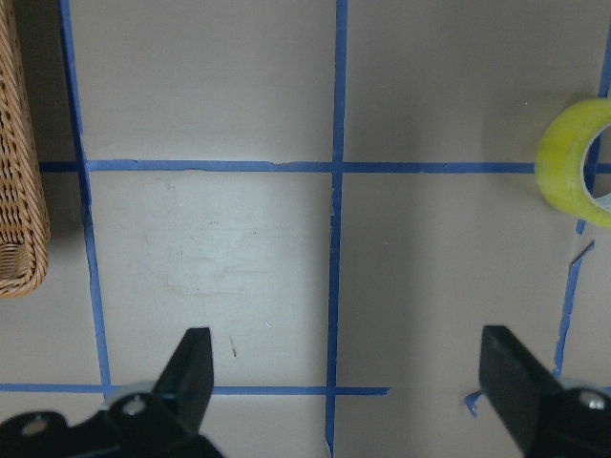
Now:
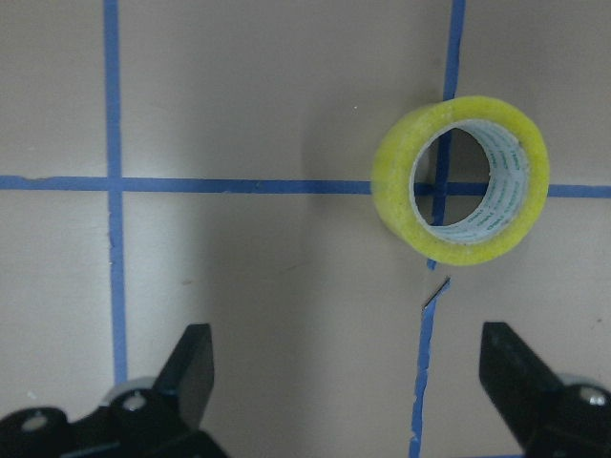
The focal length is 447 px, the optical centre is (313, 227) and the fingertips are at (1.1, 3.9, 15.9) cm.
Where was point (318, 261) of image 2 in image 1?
[488, 226]
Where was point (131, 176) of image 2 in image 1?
[350, 161]
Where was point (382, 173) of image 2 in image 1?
[552, 157]
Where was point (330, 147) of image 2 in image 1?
[504, 136]
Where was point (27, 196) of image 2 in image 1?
[273, 175]
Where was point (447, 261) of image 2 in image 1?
[605, 227]
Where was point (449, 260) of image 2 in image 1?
[606, 225]
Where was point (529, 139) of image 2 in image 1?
out of view
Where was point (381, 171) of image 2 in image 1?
[550, 155]
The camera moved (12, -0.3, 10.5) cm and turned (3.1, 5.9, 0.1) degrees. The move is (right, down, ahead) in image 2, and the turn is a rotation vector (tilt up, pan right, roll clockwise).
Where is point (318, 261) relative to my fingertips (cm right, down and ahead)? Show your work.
In image 1: (488, 226)
Lens distortion: small
With the camera's turn undone = (488, 226) rotated by (-3.1, -5.9, -0.1) degrees = (437, 250)
Parallax in x = 437 - 318 = 119 px
Pixels from centre = 437 - 313 = 124 px
Depth = (focal length * move right - pixels from centre * move ahead) / parallax = (447 * 12 - 124 * 10.5) / 119 = (5364 - 1302) / 119 = 4062 / 119 = 34.1 cm
Right of the camera = (x - centre x) * depth / focal length = (318 - 313) * 34.1 / 447 = 0.4 cm
Down from the camera = (y - centre y) * depth / focal length = (261 - 227) * 34.1 / 447 = 2.6 cm
From the fingertips = (right, down, depth) - fingertips = (0.4, 2.6, 34.1) - (1.1, 3.9, 15.9) = (-0.7, -1.3, 18.2) cm
Is that point where the fingertips would close? no
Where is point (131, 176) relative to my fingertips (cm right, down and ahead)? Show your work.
In image 1: (350, 161)
Lens distortion: small
With the camera's turn undone = (350, 161) rotated by (-3.1, -5.9, -0.1) degrees = (304, 186)
Parallax in x = 304 - 131 = 173 px
Pixels from centre = 304 - 313 = -9 px
Depth = (focal length * move right - pixels from centre * move ahead) / parallax = (447 * 12 - (-9) * 10.5) / 173 = (5364 - (-94.5)) / 173 = 5458.5 / 173 = 31.6 cm
Right of the camera = (x - centre x) * depth / focal length = (131 - 313) * 31.6 / 447 = -12.9 cm
Down from the camera = (y - centre y) * depth / focal length = (176 - 227) * 31.6 / 447 = -3.6 cm
From the fingertips = (right, down, depth) - fingertips = (-12.9, -3.6, 31.6) - (1.1, 3.9, 15.9) = (-14.0, -7.5, 15.7) cm
Is that point where the fingertips would close? no
